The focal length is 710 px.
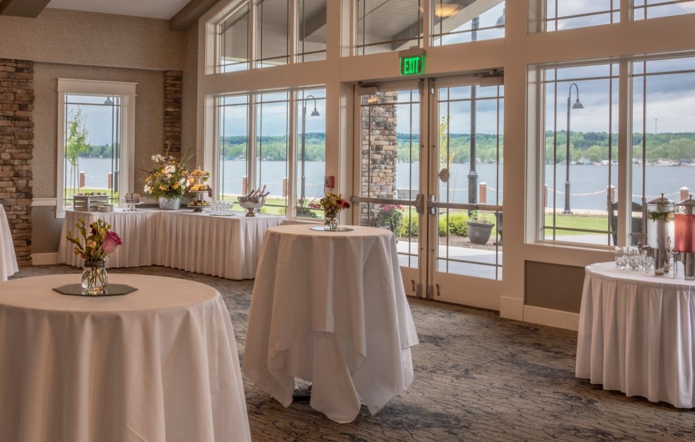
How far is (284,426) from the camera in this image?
3.81m

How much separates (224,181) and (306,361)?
648 cm

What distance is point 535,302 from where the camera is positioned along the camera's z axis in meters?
6.43

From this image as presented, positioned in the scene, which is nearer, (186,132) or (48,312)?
(48,312)

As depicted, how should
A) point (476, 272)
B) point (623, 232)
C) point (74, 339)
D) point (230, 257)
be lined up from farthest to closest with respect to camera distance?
point (230, 257), point (476, 272), point (623, 232), point (74, 339)

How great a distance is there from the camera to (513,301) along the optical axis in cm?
657

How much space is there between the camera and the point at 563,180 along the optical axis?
21.0 ft

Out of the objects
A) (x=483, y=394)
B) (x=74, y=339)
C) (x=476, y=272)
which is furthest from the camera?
(x=476, y=272)

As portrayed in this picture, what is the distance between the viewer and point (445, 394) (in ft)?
14.4

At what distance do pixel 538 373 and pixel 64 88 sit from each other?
781cm

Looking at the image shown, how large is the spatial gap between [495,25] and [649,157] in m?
2.04

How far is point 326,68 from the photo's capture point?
27.5ft

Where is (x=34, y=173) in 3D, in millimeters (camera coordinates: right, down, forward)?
(-4281, -655, 9672)

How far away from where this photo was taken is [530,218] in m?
6.53

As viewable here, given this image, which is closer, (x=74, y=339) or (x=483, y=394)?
(x=74, y=339)

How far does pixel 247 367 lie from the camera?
4199mm

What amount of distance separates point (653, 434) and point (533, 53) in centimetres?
373

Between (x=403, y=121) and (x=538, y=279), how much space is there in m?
2.40

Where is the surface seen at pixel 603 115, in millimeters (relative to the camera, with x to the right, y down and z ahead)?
(2201, -908, 6082)

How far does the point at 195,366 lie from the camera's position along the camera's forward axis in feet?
8.45

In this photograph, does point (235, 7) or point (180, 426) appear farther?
point (235, 7)

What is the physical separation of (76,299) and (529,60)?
16.2ft

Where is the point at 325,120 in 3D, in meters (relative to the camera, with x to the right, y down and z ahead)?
(-0.26, -1.20, 8.42)
